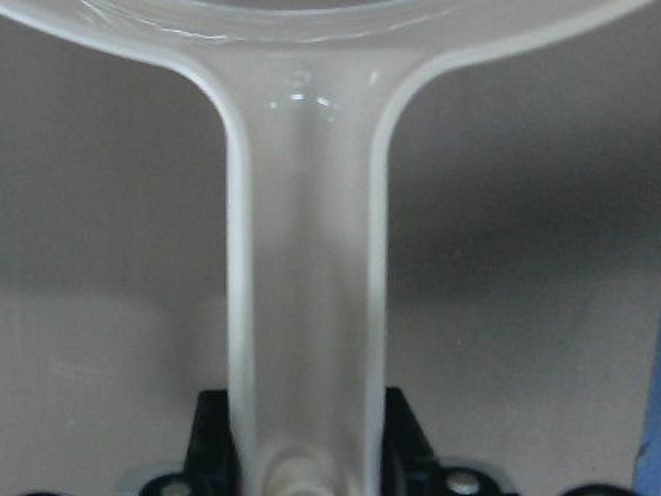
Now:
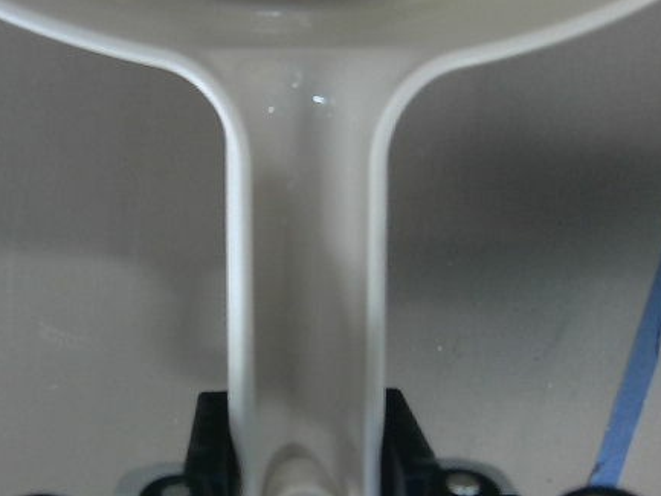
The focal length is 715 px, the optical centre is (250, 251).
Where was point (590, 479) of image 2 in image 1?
[634, 464]
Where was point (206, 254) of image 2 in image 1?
[208, 270]
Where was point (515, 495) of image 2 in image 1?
on the gripper
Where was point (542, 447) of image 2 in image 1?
[581, 435]
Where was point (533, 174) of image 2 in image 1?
[531, 152]
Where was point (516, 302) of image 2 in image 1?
[532, 286]
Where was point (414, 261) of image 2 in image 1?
[420, 255]
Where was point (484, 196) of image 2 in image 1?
[484, 180]
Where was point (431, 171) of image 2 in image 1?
[425, 161]
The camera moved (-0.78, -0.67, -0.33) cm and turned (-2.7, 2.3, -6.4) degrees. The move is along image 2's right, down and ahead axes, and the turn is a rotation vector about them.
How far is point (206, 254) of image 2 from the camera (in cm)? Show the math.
Same point in image 1: (208, 270)
Lens distortion: small
Without the rotation = (208, 270) rotated by (2.7, -2.3, 6.4) degrees = (179, 230)
Shift in x = 179 - 206 = -27 px
Pixels from centre = 179 - 250 = -71 px
Depth = (focal length * move right - pixels from centre * move ahead) / shift = (715 * (-0.78) - (-71) * (-0.33)) / (-27) = (-557.7 - 23.43) / (-27) = -581.13 / (-27) = 21.5 cm
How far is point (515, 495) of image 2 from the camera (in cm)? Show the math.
Same point in image 1: it moves with the camera, so can't triangulate
Depth ≈ 10.8 cm
